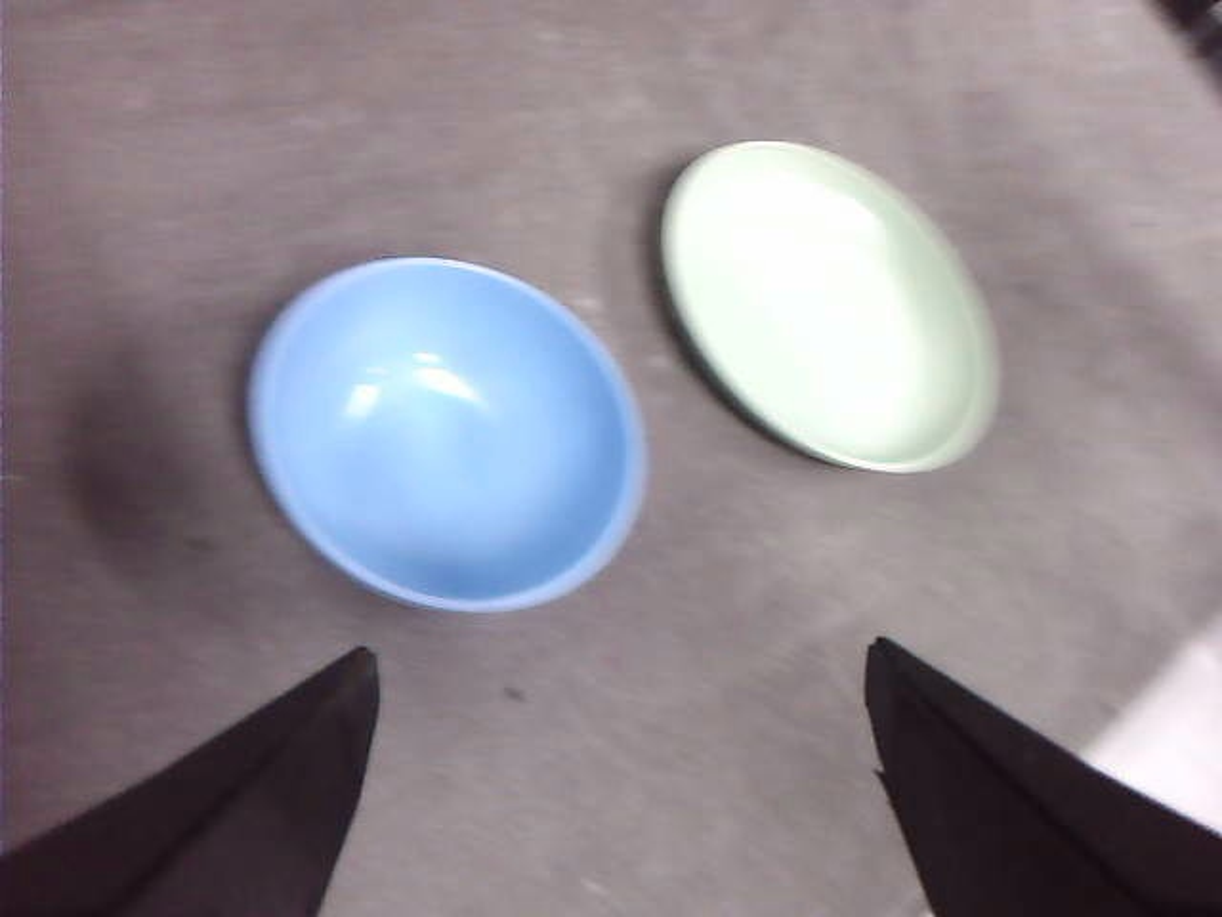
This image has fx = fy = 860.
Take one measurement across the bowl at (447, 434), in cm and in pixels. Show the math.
Real size ≈ 14.5 cm
Edge pixels: (251, 434), (642, 434)
Size in the image = 642 − 251 = 391 px
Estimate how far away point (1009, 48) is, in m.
0.699
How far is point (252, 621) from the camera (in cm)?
30.7
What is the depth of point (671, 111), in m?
0.505
